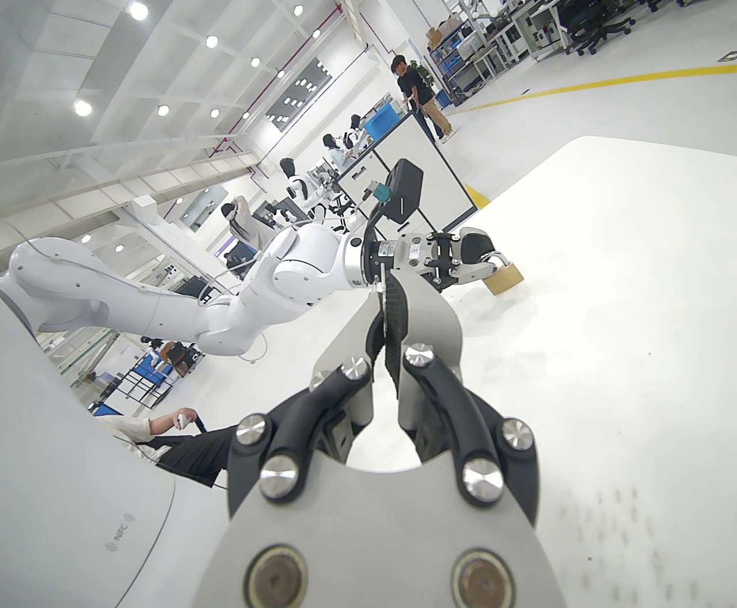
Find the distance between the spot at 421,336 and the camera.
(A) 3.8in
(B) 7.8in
(A) 3.8in
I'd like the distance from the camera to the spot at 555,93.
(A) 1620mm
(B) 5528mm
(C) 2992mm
(C) 2992mm
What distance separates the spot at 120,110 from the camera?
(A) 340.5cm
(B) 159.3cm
(A) 340.5cm
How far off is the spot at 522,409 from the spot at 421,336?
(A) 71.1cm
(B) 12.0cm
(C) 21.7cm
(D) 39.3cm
(C) 21.7cm
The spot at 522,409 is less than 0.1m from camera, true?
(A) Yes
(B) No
(B) No
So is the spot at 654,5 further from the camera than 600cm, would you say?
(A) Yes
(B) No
(B) No
